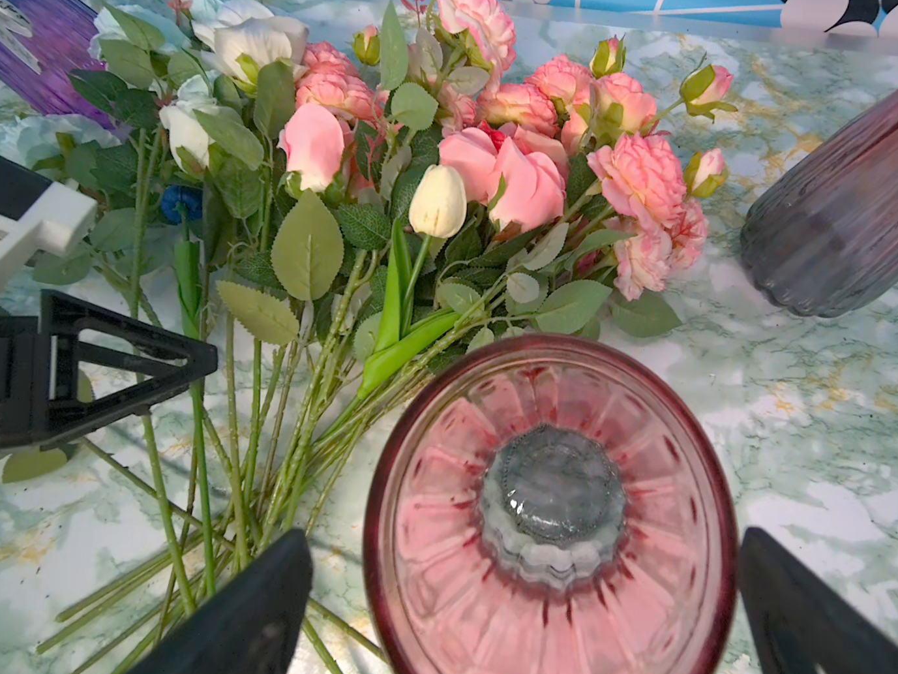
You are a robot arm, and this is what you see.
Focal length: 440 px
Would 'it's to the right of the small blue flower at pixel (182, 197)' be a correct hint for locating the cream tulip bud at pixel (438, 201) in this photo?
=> yes
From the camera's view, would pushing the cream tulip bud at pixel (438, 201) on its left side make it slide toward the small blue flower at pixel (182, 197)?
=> no
